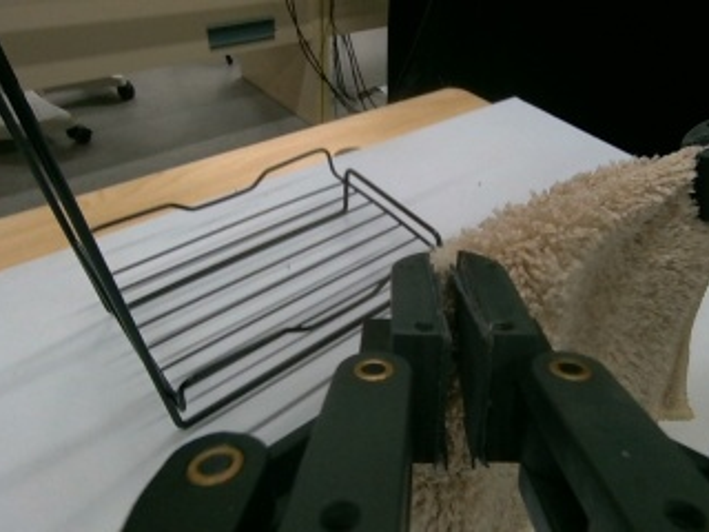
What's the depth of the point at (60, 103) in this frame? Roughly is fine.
184 cm, roughly.
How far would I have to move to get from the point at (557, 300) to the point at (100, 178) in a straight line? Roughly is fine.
About 165 cm.
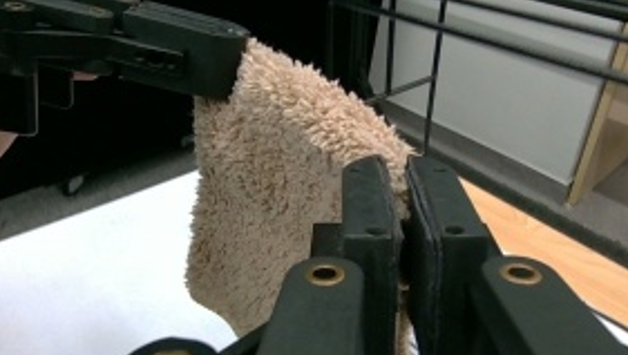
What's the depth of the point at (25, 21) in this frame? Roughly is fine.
15 cm, roughly.
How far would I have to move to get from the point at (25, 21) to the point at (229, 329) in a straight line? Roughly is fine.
About 31 cm.
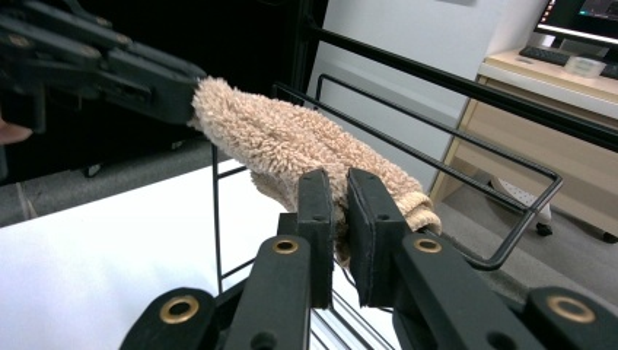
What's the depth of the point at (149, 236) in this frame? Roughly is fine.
44 cm, roughly.
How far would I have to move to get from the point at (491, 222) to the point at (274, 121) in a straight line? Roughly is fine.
About 169 cm.
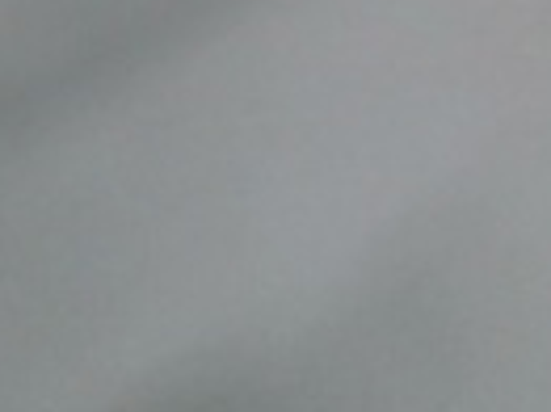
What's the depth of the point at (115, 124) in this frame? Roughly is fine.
17 cm, roughly.
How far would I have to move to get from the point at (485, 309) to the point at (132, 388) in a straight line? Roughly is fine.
About 6 cm.
